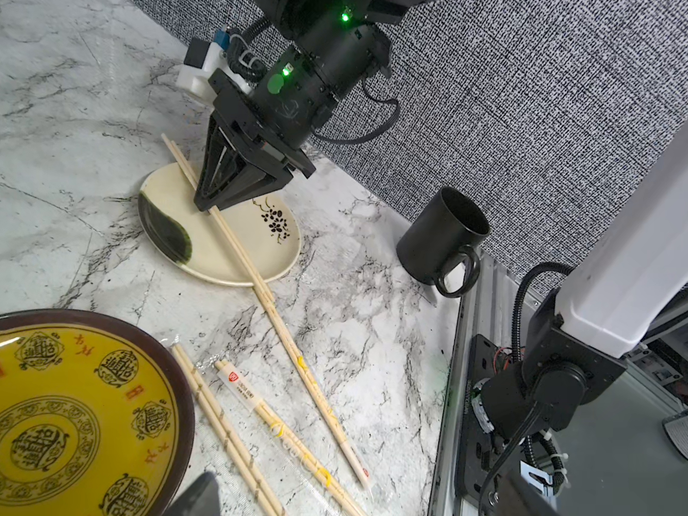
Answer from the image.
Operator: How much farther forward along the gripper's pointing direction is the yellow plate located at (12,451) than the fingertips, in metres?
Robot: 0.067m
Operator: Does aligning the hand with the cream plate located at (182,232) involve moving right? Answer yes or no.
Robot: No
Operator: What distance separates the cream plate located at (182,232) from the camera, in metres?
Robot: 0.317m
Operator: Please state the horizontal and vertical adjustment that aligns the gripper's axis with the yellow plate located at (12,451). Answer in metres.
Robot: Left by 0.178m, down by 0.068m
